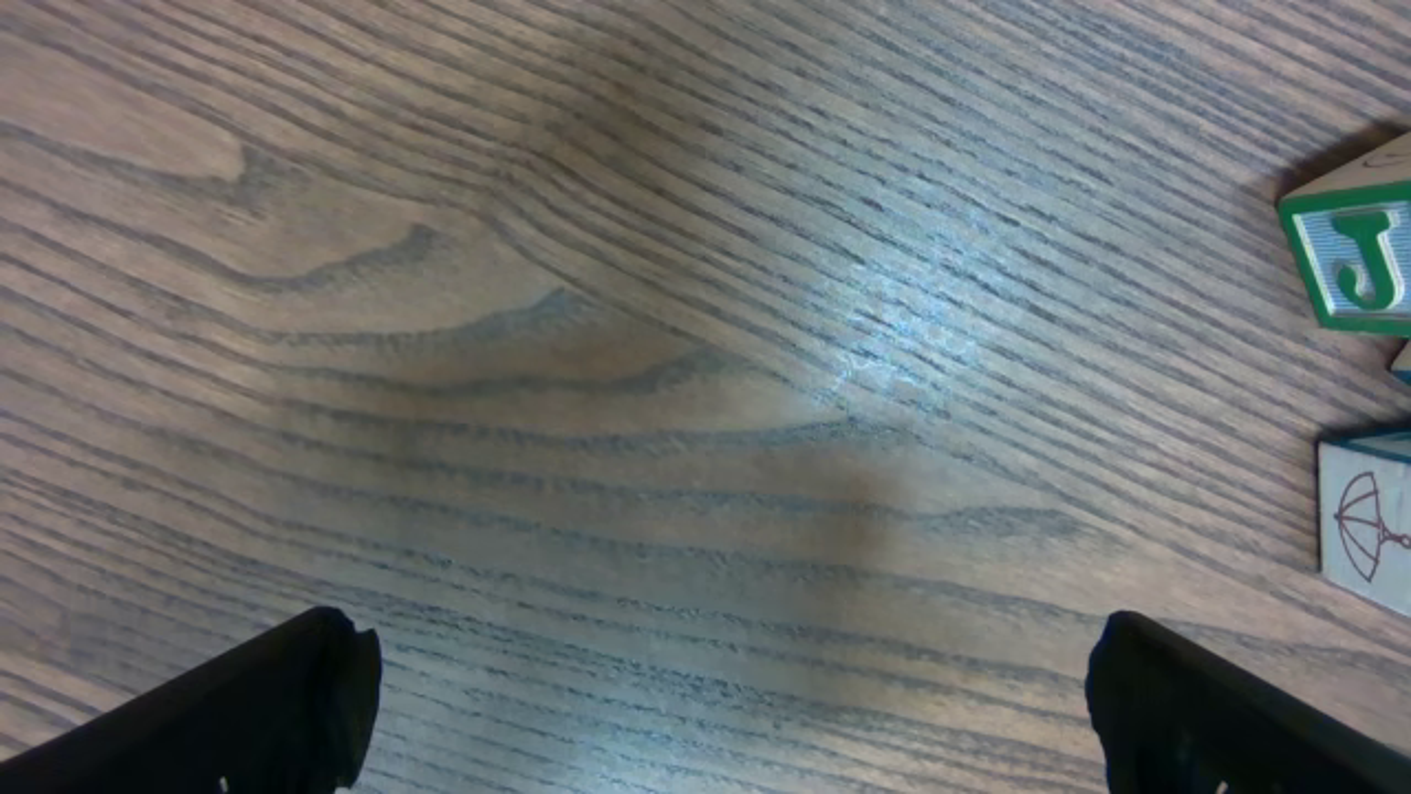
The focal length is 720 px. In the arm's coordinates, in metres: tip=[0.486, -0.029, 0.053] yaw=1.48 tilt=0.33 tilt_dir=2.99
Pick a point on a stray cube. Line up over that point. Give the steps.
Stray cube: pixel (1345, 212)
Going straight down, the gripper lands at: (698, 523)
Error right in the picture ≈ 0.115 m
Error up in the picture ≈ 0.065 m
Picture right, in the arm's axes = (cos(yaw), sin(yaw)) = (cos(1.48), sin(1.48)) = (0.091, 0.996)
Picture up, in the arm's axes = (-sin(yaw), cos(yaw)) = (-0.996, 0.091)
Move = error right · picture right + error up · picture up = 0.115 · (0.091, 0.996) + 0.065 · (-0.996, 0.091) = (-0.054, 0.120) m
Goal = tip + move = (0.486, -0.029) + (-0.054, 0.120) = (0.432, 0.091) m
Length of the move = √((-0.054)² + 0.120²) = 0.132 m
Lined up already (within 0.02 m)? 0.132 ≥ 0.02, so no
